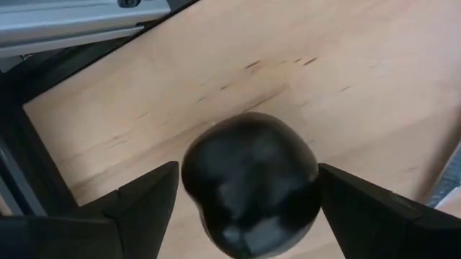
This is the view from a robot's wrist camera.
fingertip distance (the near-black round fruit @ [251, 183]): 0.029 m.
